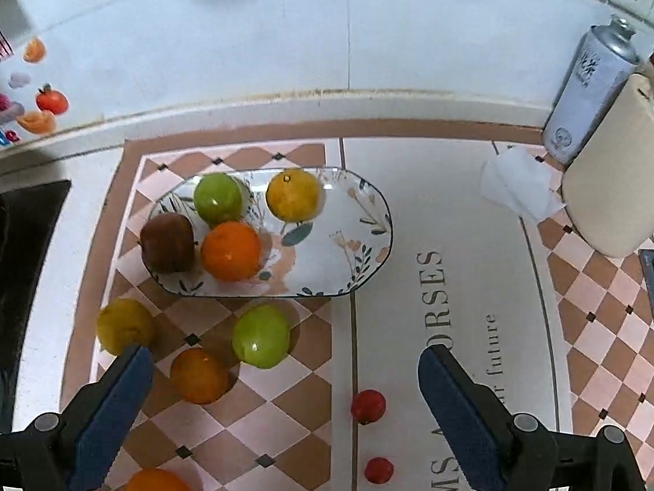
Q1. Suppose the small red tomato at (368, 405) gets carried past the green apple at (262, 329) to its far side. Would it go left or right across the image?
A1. Left.

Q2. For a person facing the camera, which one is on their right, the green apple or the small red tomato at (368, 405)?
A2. The green apple.

